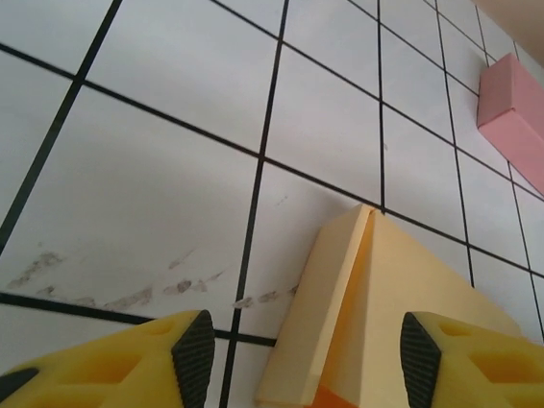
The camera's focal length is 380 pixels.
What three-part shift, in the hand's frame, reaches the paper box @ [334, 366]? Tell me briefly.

1.2cm to the right, 6.2cm down and 3.8cm forward.

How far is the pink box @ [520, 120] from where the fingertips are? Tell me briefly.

Approximately 38.0cm.

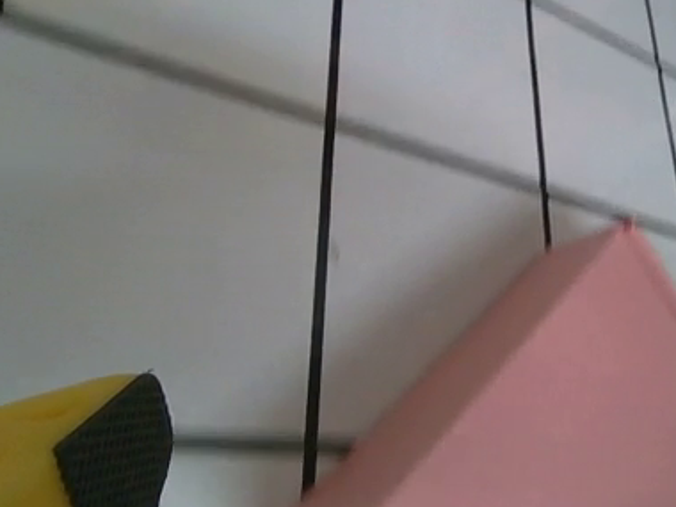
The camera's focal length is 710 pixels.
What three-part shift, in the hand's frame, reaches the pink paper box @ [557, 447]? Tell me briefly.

3.0cm to the right, 8.4cm down and 6.6cm forward.

